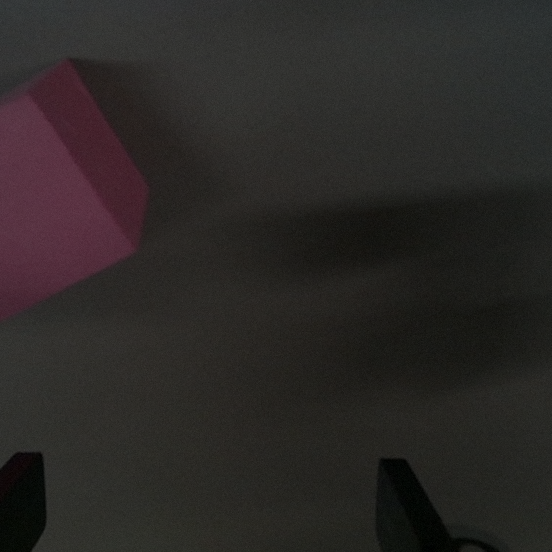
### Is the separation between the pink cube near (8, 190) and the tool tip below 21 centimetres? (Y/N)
Y

